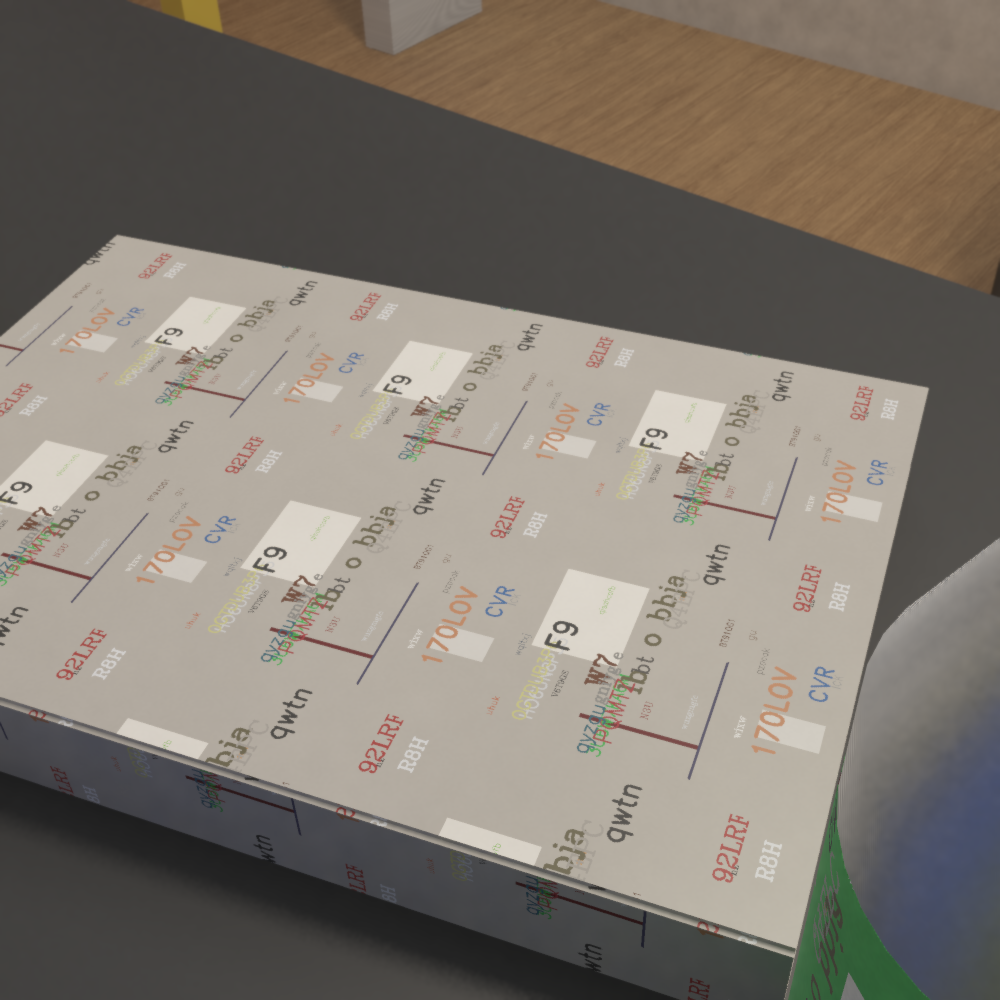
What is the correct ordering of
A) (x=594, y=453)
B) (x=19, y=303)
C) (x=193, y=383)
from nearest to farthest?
1. (x=594, y=453)
2. (x=193, y=383)
3. (x=19, y=303)

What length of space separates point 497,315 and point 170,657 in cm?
12.6

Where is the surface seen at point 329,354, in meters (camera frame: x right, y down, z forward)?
(-0.041, -0.035, 0.315)

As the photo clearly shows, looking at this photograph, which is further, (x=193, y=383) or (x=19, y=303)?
(x=19, y=303)

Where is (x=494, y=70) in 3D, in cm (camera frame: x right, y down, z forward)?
(-1.1, -89.3, 274.1)

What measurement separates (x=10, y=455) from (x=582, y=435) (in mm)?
126

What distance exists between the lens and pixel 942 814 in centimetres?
11.4

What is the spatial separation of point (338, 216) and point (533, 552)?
0.19 m

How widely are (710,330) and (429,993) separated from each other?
0.20 metres

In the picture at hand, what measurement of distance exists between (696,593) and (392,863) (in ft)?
0.25

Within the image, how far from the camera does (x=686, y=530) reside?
26.5 cm

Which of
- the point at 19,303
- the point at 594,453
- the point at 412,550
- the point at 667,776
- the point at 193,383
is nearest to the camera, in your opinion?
the point at 667,776

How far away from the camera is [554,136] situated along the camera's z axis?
2.51 m

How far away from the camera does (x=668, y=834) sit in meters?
0.21

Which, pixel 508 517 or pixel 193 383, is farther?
pixel 193 383

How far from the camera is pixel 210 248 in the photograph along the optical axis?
0.40m

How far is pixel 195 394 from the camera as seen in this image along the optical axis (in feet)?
1.00

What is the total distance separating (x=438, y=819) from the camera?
21.5 centimetres

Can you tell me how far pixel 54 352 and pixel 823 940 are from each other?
24.1 cm

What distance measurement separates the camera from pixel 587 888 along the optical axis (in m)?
0.21

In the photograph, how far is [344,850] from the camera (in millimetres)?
226

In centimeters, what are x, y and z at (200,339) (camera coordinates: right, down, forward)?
(-7.3, -3.9, 32.1)

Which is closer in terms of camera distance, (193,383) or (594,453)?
(594,453)
